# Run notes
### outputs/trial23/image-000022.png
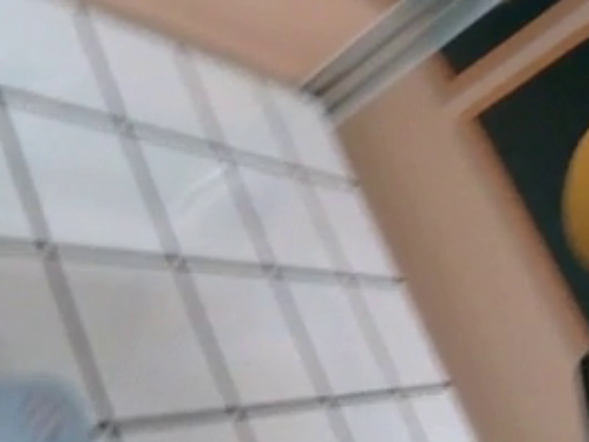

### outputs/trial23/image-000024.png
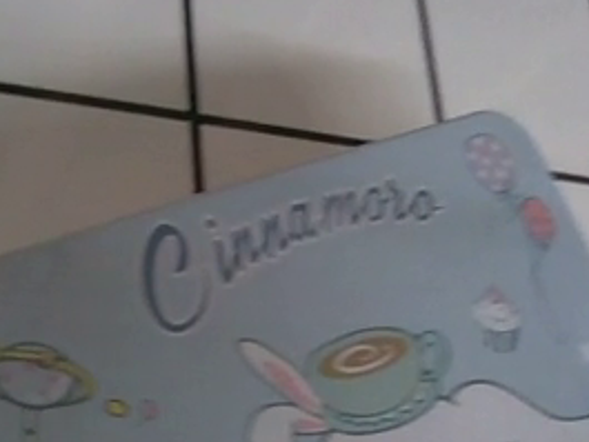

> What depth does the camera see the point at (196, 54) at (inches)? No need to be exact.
12 inches.
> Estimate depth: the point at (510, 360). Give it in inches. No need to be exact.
8 inches.
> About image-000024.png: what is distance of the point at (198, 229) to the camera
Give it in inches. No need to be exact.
7 inches.
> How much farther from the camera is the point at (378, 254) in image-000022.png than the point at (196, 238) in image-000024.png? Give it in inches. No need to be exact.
23 inches.
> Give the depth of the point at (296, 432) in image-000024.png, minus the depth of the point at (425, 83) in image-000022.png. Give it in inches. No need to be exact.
-27 inches.
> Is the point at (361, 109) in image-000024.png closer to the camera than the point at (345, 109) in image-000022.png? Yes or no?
Yes.
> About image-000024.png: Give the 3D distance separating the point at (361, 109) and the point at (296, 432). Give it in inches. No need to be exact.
7 inches.
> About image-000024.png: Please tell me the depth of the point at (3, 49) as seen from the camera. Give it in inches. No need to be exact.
11 inches.
